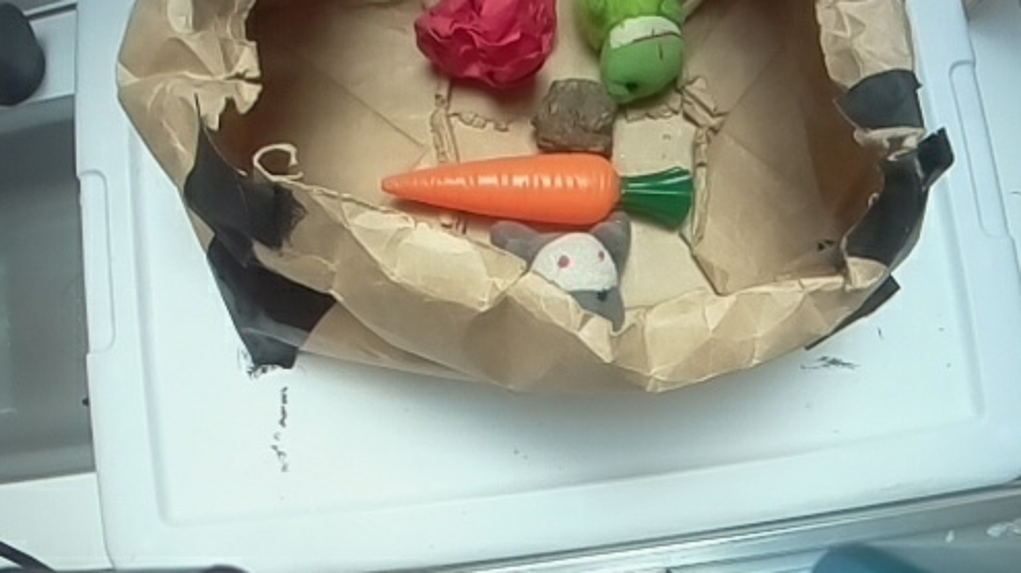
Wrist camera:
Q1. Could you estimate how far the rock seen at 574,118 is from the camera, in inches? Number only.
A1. 11.0

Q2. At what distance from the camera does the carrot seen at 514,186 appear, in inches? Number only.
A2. 10.9

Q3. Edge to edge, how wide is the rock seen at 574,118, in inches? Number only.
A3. 1.3

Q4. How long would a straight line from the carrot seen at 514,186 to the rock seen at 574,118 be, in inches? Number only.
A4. 1.5

